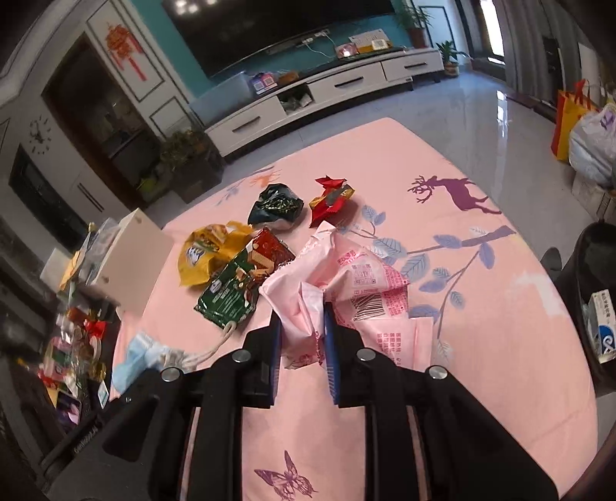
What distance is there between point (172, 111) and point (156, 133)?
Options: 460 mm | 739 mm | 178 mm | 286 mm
286 mm
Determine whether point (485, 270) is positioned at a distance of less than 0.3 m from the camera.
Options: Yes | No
Yes
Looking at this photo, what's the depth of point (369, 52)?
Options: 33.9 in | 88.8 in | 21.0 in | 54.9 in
54.9 in
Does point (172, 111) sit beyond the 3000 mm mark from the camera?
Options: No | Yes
No
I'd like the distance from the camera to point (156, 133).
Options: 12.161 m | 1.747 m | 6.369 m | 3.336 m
1.747 m
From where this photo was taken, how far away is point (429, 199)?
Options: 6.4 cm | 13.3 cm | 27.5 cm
27.5 cm
